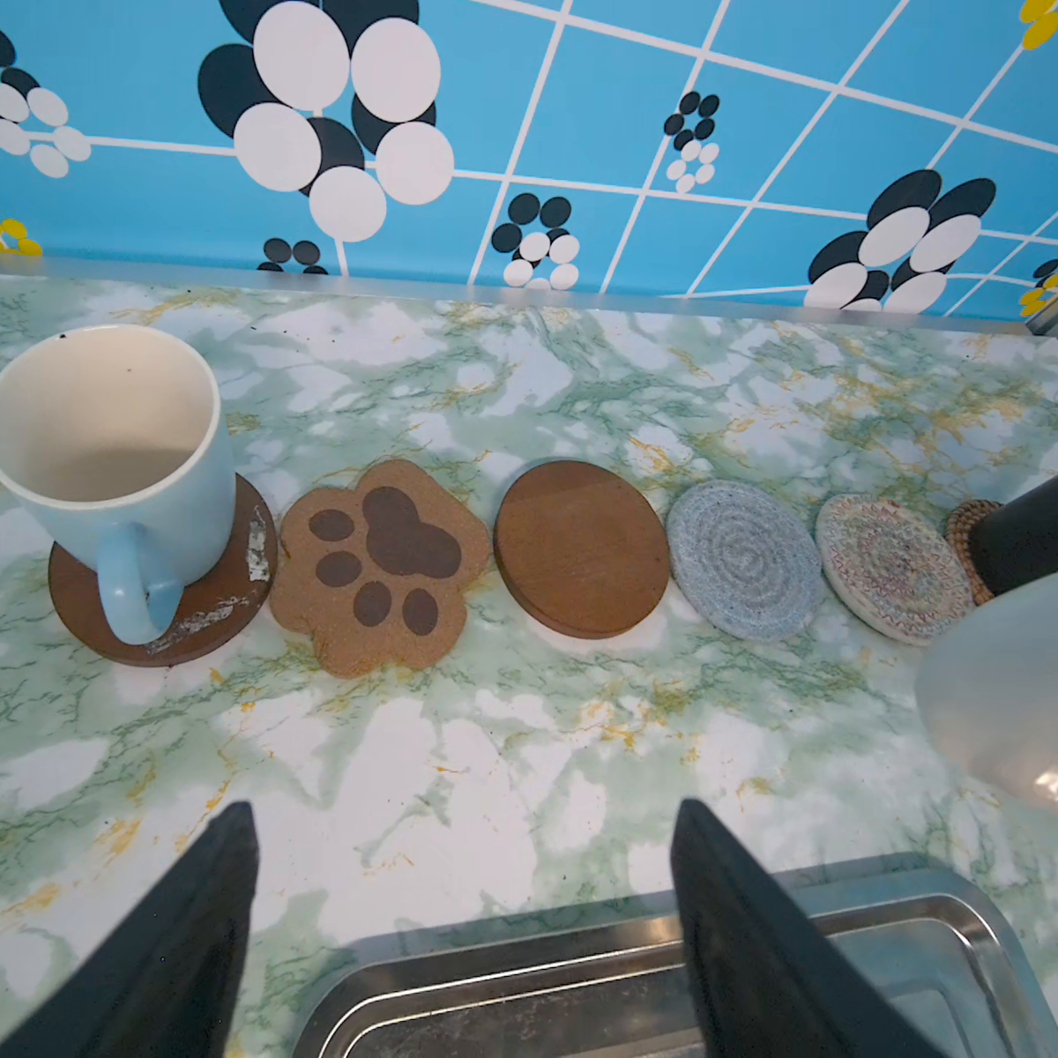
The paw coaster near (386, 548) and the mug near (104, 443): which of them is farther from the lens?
the paw coaster
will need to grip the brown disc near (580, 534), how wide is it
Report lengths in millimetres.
109 mm
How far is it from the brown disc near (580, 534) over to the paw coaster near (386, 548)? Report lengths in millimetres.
120 mm
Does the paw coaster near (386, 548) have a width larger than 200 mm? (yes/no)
no
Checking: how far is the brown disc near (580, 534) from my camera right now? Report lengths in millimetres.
370 mm
